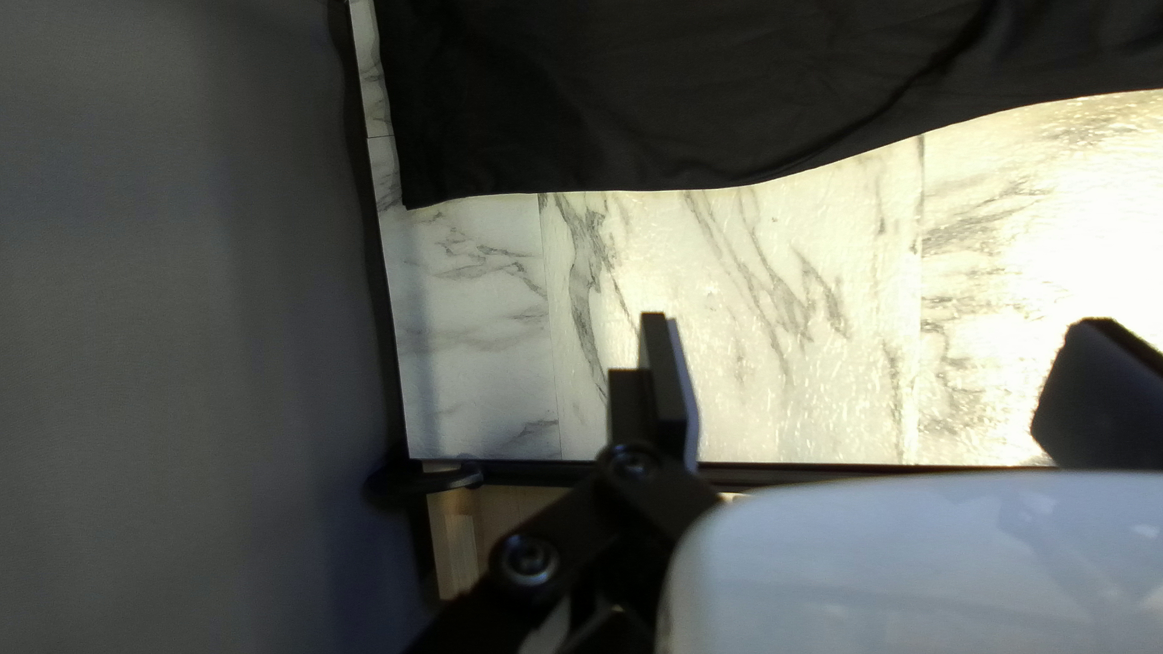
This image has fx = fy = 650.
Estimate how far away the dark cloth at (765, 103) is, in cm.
51.2
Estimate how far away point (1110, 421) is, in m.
0.127
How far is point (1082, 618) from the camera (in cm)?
6.2
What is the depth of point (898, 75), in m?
0.486
